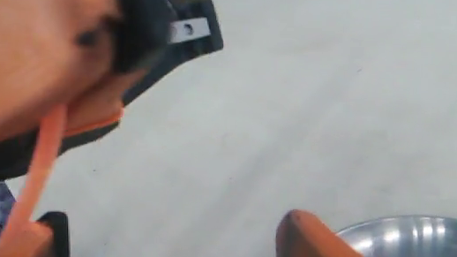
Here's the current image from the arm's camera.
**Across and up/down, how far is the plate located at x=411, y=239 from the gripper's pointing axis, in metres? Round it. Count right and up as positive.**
[+0.21, -0.16]

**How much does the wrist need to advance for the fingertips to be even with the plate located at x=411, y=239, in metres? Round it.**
0.23

